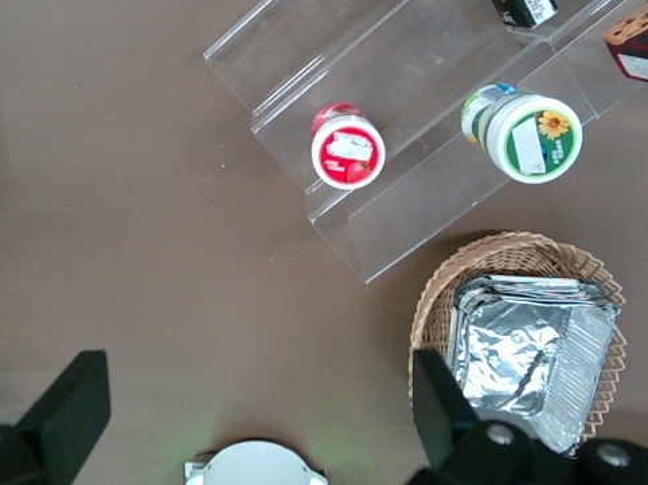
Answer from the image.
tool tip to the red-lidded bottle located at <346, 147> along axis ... 24.0 centimetres
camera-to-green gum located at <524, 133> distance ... 32.1 centimetres
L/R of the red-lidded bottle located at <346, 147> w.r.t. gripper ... Right
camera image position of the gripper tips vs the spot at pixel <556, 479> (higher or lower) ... Higher
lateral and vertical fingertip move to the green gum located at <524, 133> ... Right by 15.2 centimetres, up by 5.7 centimetres
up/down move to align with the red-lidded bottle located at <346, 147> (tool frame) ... Up by 4.4 centimetres
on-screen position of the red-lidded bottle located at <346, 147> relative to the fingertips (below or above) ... Above
